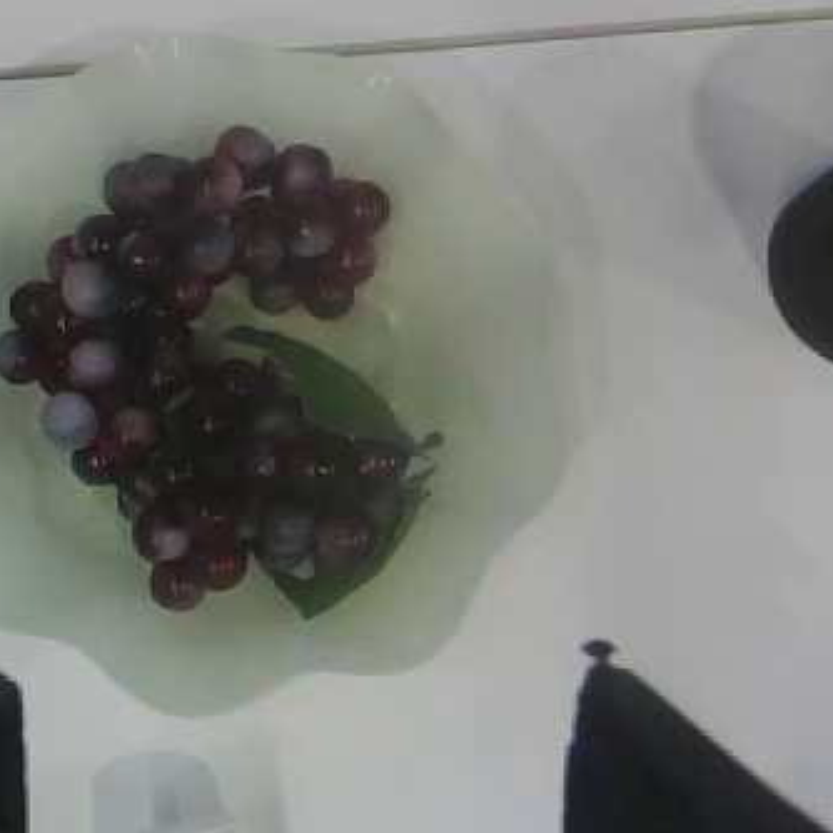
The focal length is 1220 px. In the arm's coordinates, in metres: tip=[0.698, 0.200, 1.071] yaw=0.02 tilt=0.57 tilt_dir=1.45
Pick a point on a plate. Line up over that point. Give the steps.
Plate: at (500, 253)
Spot straight below the gripper: (209, 709)
Offset right in the image ≈ 0.095 m
Offset up in the image ≈ 0.148 m
Image right, in the arm's axes = (cos(yaw), sin(yaw)) = (cos(0.02), sin(0.02)) = (1.000, 0.020)
Image up, in the arm's axes = (-sin(yaw), cos(yaw)) = (-0.020, 1.000)
Move = offset right · image right + offset up · image up = 0.095 · (1.000, 0.020) + 0.148 · (-0.020, 1.000) = (0.092, 0.150) m
Goal = tip + move = (0.698, 0.200) + (0.092, 0.150) = (0.790, 0.350) m
Length of the move = √(0.092² + 0.150²) = 0.176 m
Already lined up (within 0.02 m)? 0.176 ≥ 0.02, so no
